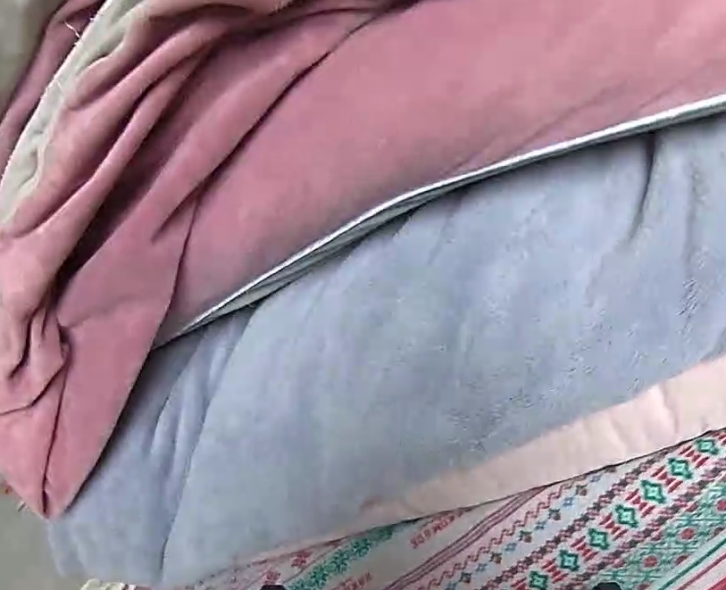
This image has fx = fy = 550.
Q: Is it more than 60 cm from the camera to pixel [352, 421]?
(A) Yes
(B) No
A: B
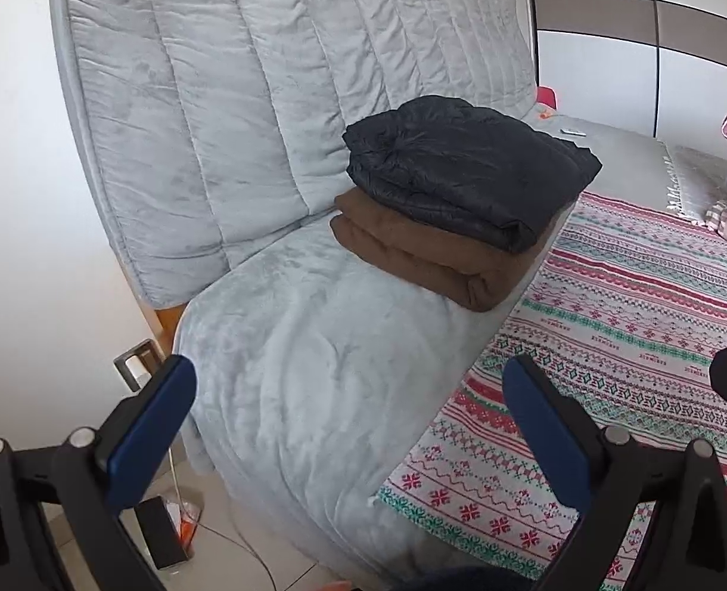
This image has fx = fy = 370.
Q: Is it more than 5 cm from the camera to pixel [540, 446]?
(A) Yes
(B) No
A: A
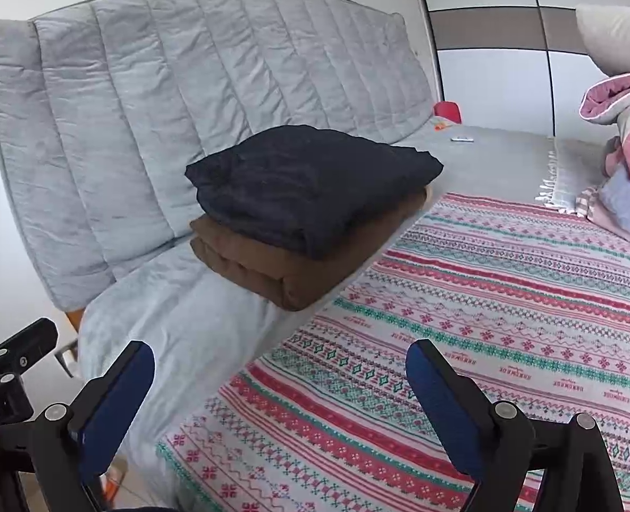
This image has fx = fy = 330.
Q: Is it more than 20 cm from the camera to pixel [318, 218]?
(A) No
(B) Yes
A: B
